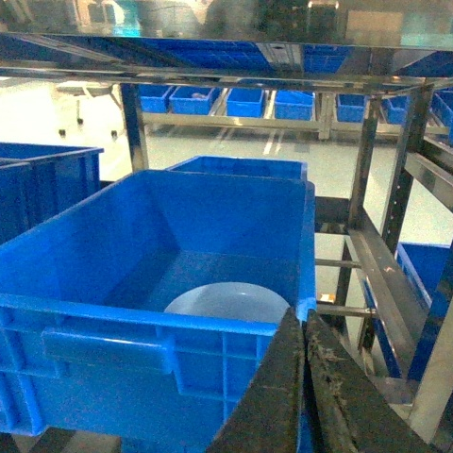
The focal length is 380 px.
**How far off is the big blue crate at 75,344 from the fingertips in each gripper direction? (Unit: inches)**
6.2 left / 5.9 down / 5.1 forward

